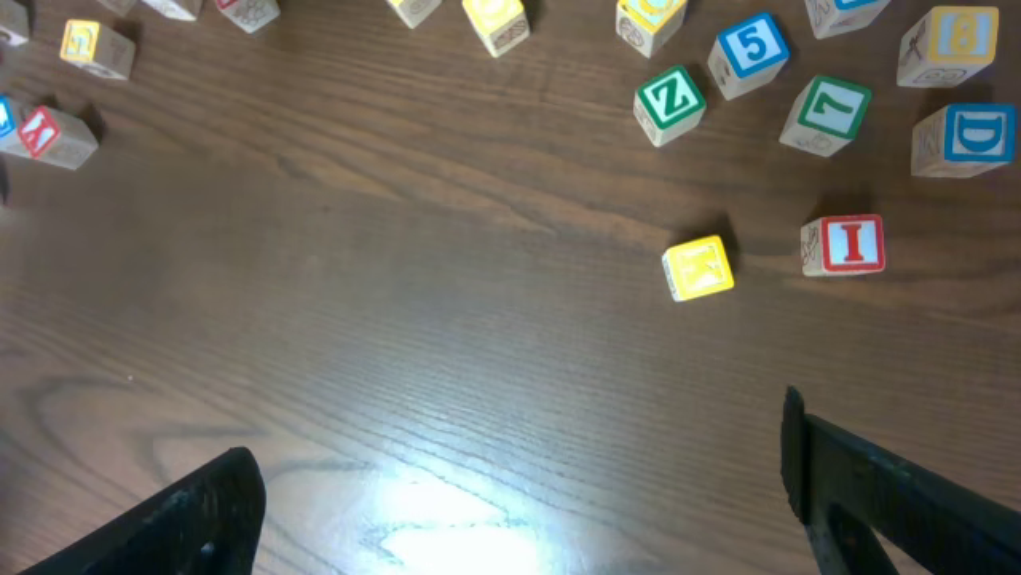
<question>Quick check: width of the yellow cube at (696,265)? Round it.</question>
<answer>Best guess: 3 centimeters.</answer>
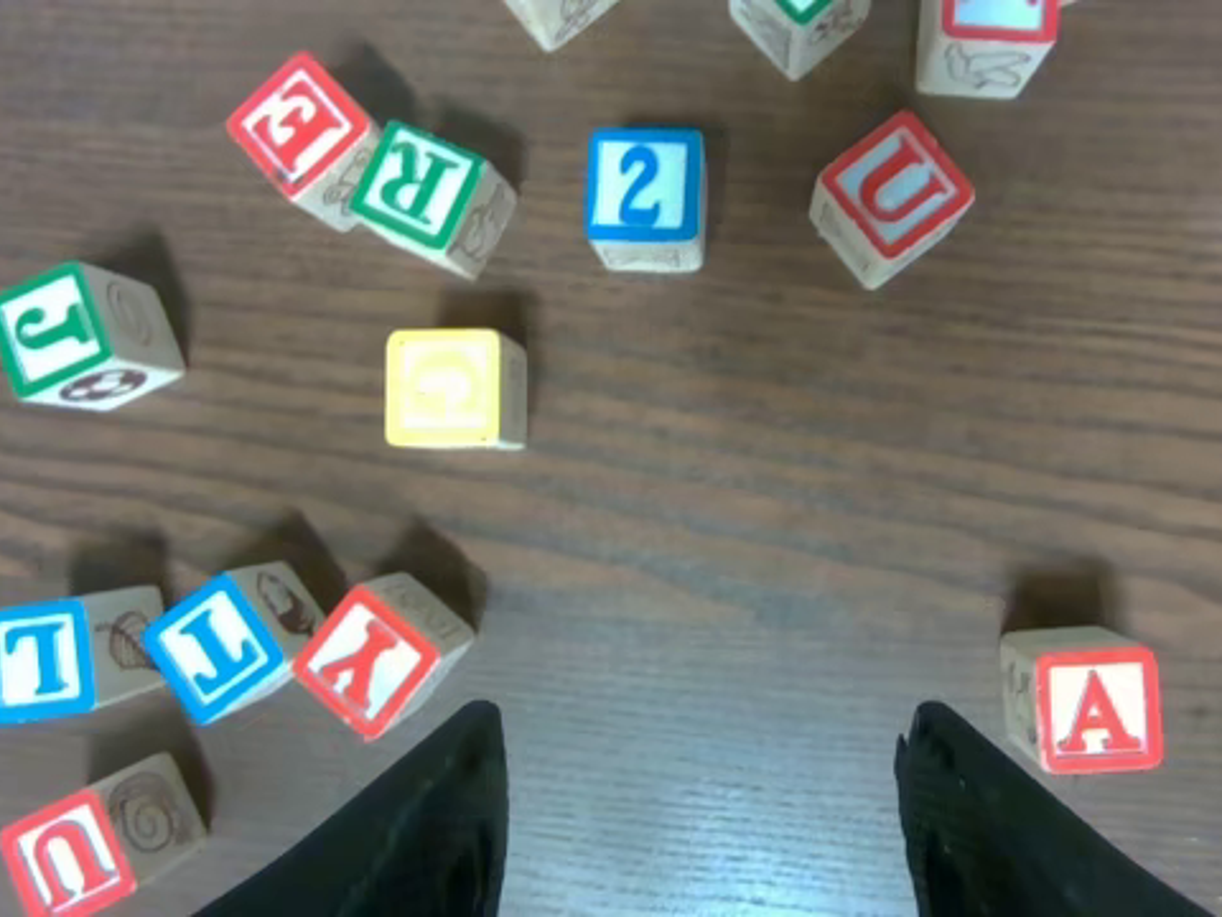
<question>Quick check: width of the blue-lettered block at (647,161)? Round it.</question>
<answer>Best guess: 3 centimeters.</answer>
